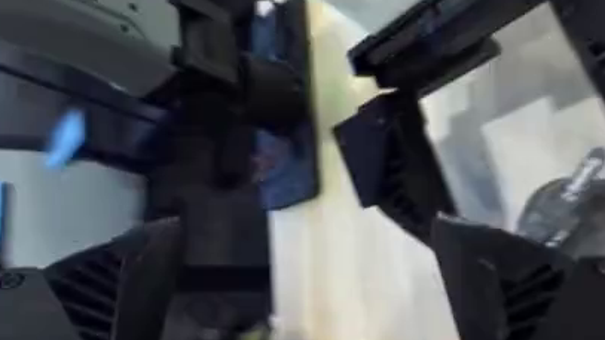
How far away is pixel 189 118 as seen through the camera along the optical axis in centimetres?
43.8

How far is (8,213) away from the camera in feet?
3.738

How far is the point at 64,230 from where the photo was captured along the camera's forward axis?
2.039 m

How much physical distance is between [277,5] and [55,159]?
3.471 feet

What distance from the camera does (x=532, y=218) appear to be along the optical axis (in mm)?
258

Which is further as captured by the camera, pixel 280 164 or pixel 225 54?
pixel 280 164

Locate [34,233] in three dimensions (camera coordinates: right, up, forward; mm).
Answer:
(-967, -232, 1964)

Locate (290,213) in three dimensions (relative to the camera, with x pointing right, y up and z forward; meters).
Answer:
(-0.011, -0.039, 0.492)

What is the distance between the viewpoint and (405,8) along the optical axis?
25.5 cm

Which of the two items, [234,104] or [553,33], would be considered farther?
[234,104]

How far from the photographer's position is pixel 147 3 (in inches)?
14.89

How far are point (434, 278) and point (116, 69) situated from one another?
26.1 cm

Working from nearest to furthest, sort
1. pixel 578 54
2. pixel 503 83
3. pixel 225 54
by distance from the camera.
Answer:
1. pixel 578 54
2. pixel 503 83
3. pixel 225 54

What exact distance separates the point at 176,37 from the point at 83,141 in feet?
3.341

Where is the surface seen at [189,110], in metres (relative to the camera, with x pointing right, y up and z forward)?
(-0.089, 0.047, 0.431)

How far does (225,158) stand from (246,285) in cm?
62.1

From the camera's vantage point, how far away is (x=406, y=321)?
38.4 centimetres

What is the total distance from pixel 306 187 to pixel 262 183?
6.0 centimetres

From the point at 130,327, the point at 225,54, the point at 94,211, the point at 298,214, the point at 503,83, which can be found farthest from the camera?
the point at 94,211

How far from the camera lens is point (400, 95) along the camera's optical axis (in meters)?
0.299

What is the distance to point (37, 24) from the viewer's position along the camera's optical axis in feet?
1.098

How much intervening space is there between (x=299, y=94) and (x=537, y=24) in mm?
207

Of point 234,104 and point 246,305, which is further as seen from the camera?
point 246,305
